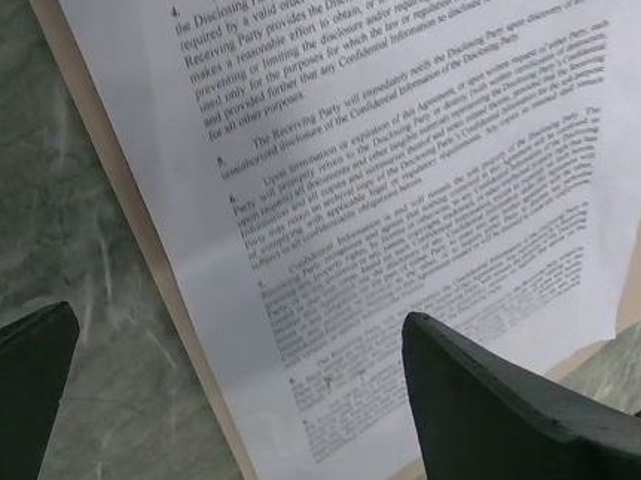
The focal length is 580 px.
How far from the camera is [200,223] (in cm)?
17.4

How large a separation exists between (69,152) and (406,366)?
10.2 cm

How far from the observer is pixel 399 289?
0.771 feet

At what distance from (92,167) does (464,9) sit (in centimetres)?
13.0

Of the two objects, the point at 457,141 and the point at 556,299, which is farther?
the point at 556,299

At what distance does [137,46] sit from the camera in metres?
0.14

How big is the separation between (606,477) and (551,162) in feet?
0.69

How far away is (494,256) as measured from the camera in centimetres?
26.1

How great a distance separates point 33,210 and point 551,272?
0.777 feet

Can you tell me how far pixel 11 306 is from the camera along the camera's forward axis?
0.497 ft

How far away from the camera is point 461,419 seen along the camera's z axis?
0.11m

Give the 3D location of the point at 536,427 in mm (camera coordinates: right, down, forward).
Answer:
(29, 26, 82)

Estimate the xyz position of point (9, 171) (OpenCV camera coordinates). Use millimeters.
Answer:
(-78, -17, 138)

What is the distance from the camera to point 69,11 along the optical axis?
0.435 ft

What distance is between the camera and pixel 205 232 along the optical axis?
0.18 metres

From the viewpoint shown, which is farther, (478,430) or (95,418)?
(95,418)

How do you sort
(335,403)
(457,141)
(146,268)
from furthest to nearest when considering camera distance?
(335,403) > (457,141) > (146,268)

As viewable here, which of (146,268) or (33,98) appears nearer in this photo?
(33,98)

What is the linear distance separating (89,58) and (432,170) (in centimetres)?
12.7

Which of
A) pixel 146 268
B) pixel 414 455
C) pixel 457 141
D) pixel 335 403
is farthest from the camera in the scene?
pixel 414 455

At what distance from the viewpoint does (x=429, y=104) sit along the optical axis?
20.5 cm

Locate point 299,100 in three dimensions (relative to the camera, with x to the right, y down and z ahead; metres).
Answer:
(-0.007, -0.042, 0.176)

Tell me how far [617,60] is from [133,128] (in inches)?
8.03
